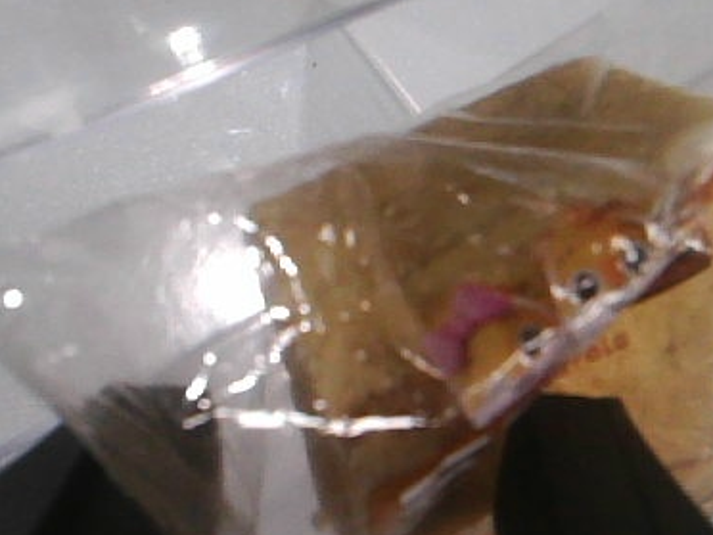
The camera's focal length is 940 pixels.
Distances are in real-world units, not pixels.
> Checking: how far is the spot at pixel x=140, y=447 from the spot at pixel x=115, y=8? Tell me briefly.
They're about 28.6 centimeters apart.
> How far does the camera sit from the spot at pixel x=115, y=8? Tell me briefly.
Around 35.3 centimeters.
> How far does the spot at pixel x=190, y=116 lie from the point of view of this shot? Tell me briefly.
About 33.4 centimeters.
> Find the real distance, not the image one, between the spot at pixel x=447, y=246 and the spot at pixel x=491, y=369. Tell me briefly.
Roughly 1.9 centimeters.
> what is distance of the spot at pixel x=453, y=503 to the camera
Tell me briefly.
It's about 11.4 centimeters away.
